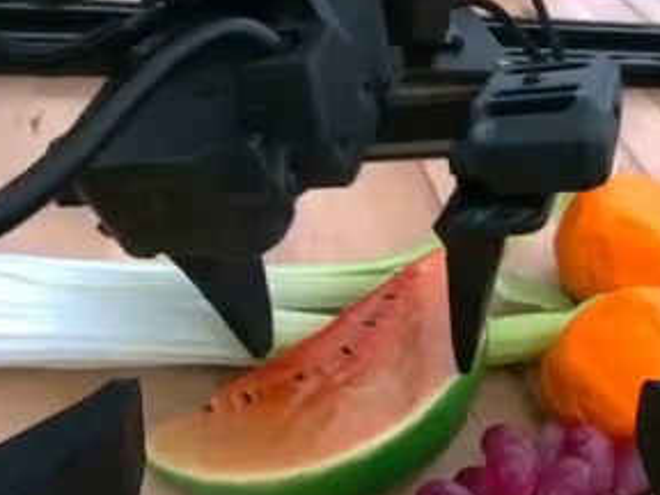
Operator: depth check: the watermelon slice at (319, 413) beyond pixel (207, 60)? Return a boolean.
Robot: true
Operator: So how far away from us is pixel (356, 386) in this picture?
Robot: It's roughly 26.6 centimeters from the lens.
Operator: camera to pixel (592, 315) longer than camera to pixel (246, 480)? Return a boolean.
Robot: true
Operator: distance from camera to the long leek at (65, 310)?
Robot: 28.6 centimeters or so.
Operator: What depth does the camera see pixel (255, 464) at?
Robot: It's roughly 25.3 centimeters from the lens.
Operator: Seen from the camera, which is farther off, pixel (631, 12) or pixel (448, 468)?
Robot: Pixel (631, 12) is the farther one.
